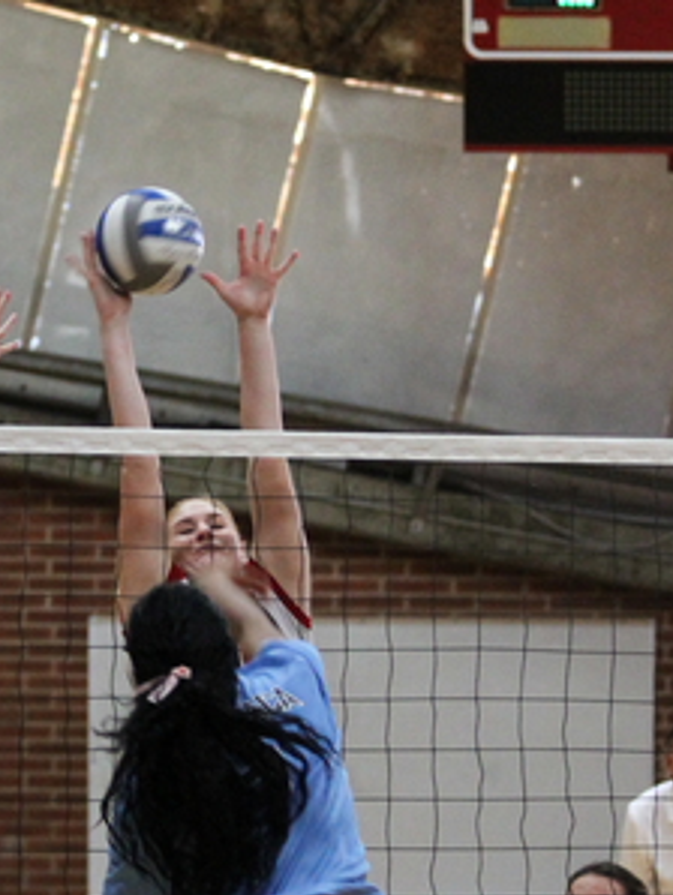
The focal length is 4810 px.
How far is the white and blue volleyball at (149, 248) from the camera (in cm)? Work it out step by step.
Opposite edges: (94, 242), (204, 242)
Real size ≈ 25.6 cm
Size in the image = 204 − 94 = 110 px
Depth = focal length × real size / size in the image = 4810 × 25.6 / 110 = 1119.4 cm
